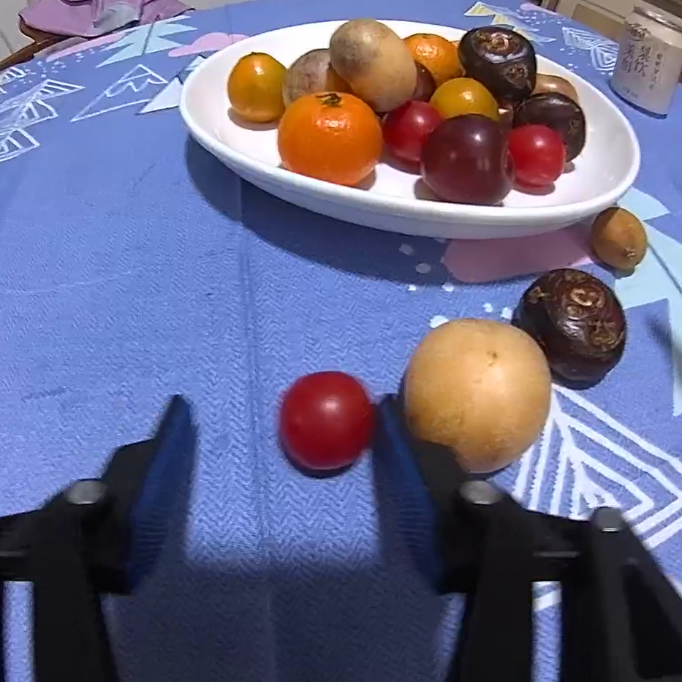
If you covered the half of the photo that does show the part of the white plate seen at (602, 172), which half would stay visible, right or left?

Left.

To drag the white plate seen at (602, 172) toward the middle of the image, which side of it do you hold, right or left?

Left.

